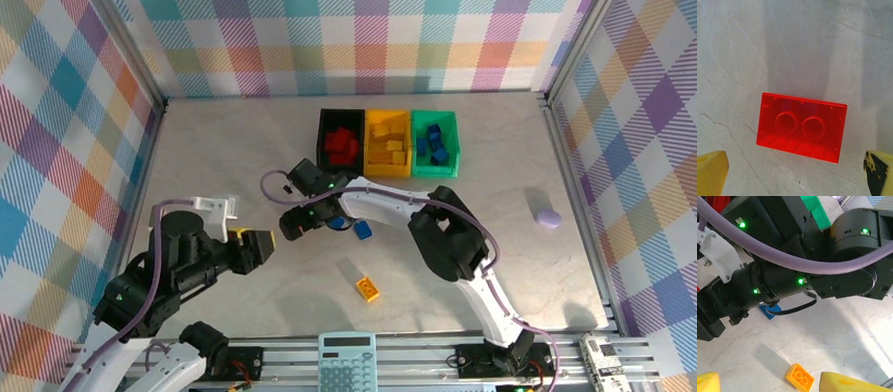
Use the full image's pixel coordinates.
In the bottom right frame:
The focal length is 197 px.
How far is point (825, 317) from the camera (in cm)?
49.9
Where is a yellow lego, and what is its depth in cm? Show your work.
Pixel: (799, 377)
Endpoints: (788, 369), (811, 387)
Size in pixels = √((811 − 788)² + (387 − 369)²) = 29 px
Real size ≈ 5.4 cm
Distance = focal length × real size / size in pixels = 197 × 5.4 / 29 = 36.7 cm
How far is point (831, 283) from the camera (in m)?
0.178
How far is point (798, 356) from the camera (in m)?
0.410
